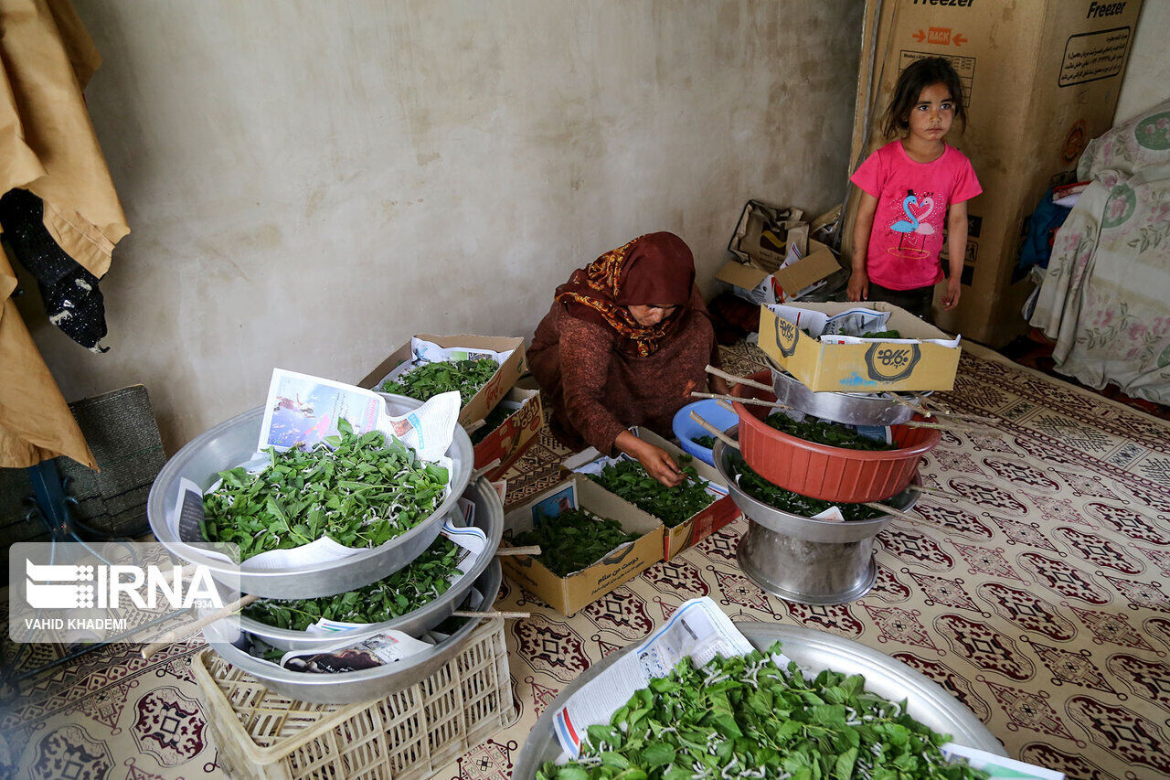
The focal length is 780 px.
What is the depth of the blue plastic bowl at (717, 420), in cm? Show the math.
Edge pixels: (716, 399), (685, 451)
Physical span: about 21.9 cm
Span in pixels = sqrt((716 - 685)^2 + (451 - 399)^2) = 61 px
Distance = focal length * physical span / span in pixels = 780 * 21.9 / 61 = 280.0 cm
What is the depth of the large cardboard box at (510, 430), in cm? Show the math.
Edge pixels: (538, 392), (475, 469)
Physical span: about 33.6 cm
Span in pixels = sqrt((538 - 475)^2 + (469 - 392)^2) = 99 px
Distance = focal length * physical span / span in pixels = 780 * 33.6 / 99 = 264.7 cm
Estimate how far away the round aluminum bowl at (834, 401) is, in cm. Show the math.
Edge pixels: (772, 383), (911, 418)
Physical span: about 35.5 cm
Span in pixels = sqrt((911 - 772)^2 + (418 - 383)^2) = 143 px
Distance = focal length * physical span / span in pixels = 780 * 35.5 / 143 = 193.6 cm
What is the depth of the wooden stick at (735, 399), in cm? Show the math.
Edge pixels: (690, 393), (791, 406)
Physical span: about 26.6 cm
Span in pixels = sqrt((791 - 690)^2 + (406 - 393)^2) = 102 px
Distance = focal length * physical span / span in pixels = 780 * 26.6 / 102 = 203.4 cm
